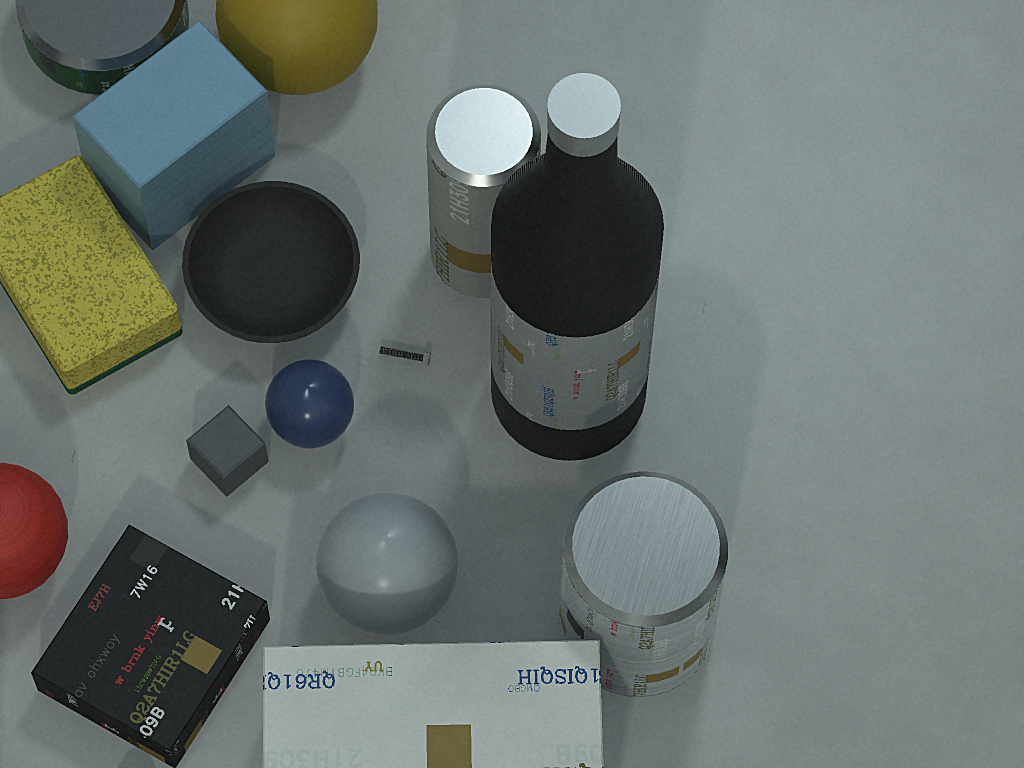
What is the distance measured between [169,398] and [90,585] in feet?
0.376

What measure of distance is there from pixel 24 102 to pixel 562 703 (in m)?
0.443

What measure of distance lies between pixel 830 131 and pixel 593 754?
381 mm

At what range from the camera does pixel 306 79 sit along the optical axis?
5.669 feet

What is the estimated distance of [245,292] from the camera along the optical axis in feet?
5.663

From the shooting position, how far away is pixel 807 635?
166.4 cm

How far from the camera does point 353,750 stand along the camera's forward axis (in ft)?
5.101

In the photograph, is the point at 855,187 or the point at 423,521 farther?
the point at 855,187

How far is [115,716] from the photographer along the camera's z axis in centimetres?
161.6

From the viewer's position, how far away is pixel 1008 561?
1.679 metres

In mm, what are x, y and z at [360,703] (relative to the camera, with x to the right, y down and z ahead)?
(-68, 142, 1563)

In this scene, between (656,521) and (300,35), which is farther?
(300,35)

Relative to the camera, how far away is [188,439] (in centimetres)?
167.2

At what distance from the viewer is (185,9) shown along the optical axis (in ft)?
5.788

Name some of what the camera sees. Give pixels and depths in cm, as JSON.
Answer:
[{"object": "bolt", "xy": [406, 355], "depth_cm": 171.3}, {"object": "bottle", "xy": [574, 283], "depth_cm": 151.7}]

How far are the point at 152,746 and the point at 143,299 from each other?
22.1 centimetres

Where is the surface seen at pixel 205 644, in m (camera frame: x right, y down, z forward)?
(-0.142, 0.121, 1.630)

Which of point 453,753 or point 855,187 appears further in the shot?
point 855,187
